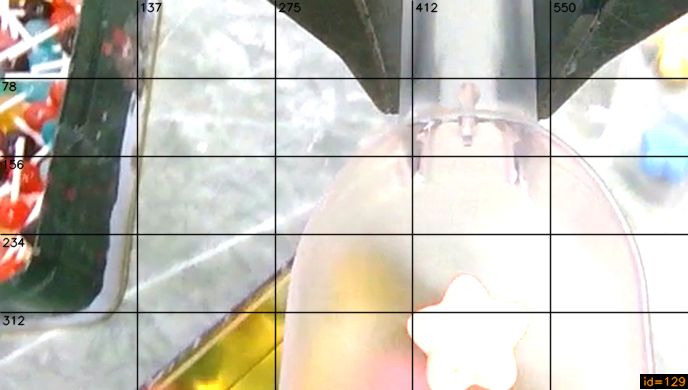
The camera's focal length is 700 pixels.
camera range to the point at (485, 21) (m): 0.120
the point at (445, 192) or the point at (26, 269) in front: point at (445, 192)
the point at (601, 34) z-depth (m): 0.091
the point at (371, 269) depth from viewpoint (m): 0.112
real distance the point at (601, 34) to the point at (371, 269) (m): 0.050
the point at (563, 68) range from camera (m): 0.106
